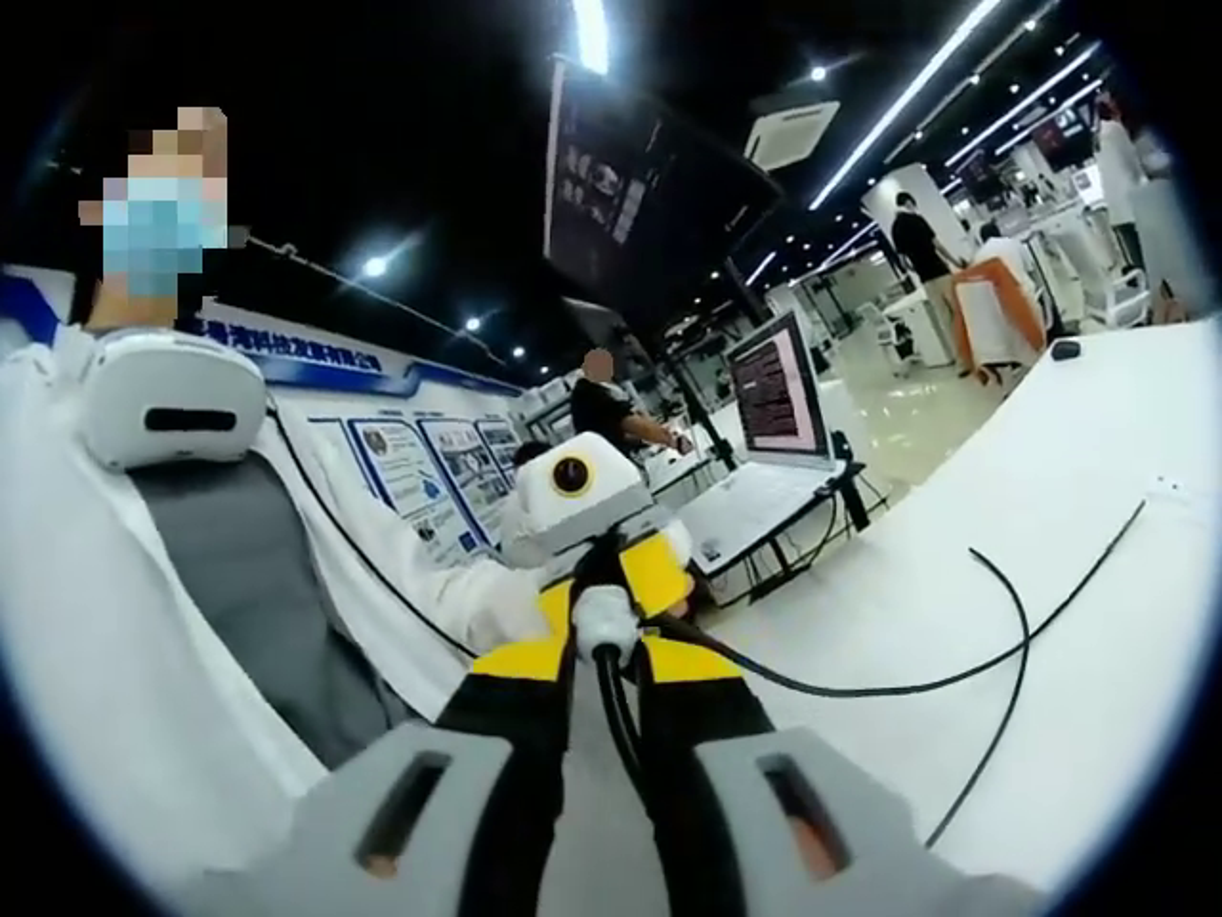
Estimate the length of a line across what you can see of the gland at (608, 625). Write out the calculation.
Physical size ~ 1.9 cm
Endpoints: (576, 630), (639, 622)
Size in pixels = sqrt((639 - 576)**2 + (630 - 622)**2) = 64 px
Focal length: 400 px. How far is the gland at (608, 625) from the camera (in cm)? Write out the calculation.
Distance = focal length * physical size / size in pixels = 400 * 1.9 / 64 = 11.9 cm
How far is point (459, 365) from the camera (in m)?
3.999
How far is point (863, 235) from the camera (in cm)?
413.8
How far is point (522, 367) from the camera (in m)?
4.998
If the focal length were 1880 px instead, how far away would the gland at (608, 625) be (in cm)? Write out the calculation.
Distance = focal length * physical size / size in pixels = 1880 * 1.9 / 64 = 55.8 cm
